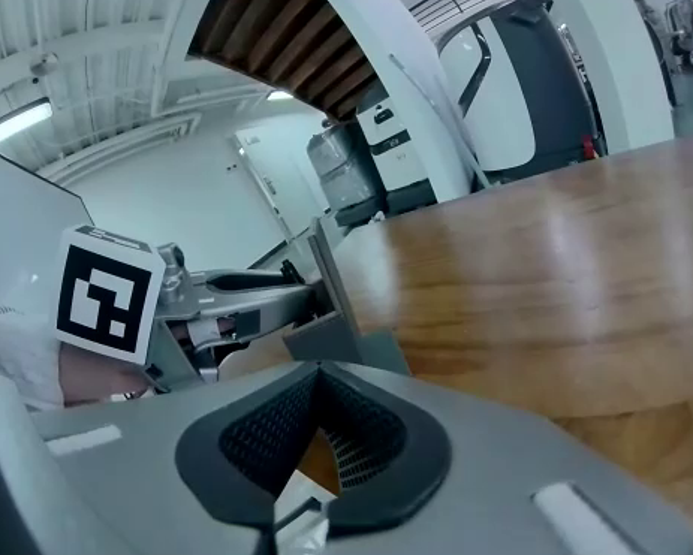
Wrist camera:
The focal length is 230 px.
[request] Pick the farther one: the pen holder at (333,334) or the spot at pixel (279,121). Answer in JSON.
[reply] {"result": "spot at pixel (279,121)"}
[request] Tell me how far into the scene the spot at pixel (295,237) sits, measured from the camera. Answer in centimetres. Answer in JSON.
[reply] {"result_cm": 360}
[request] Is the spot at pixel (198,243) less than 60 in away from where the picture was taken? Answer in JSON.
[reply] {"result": false}
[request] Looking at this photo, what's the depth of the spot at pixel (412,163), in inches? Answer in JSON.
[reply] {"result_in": 65}
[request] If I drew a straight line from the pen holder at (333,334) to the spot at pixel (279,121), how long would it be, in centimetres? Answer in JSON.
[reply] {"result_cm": 440}
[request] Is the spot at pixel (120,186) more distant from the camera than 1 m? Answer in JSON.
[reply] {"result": true}
